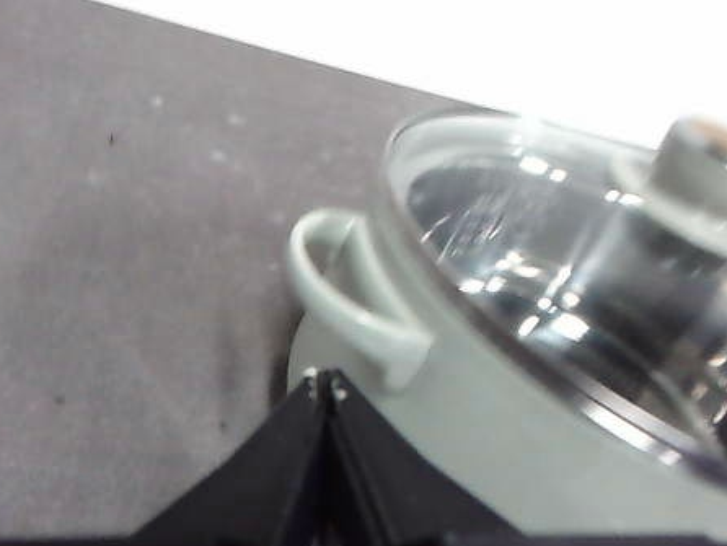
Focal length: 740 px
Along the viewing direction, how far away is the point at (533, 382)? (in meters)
It's 0.23 meters away.

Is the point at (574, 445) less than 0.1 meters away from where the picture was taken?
no

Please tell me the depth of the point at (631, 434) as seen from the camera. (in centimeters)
About 22 centimeters.

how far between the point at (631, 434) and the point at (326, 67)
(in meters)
Estimated: 0.63 meters.

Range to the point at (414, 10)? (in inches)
Roughly 31 inches from the viewpoint.

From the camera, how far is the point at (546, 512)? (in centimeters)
24 centimeters.

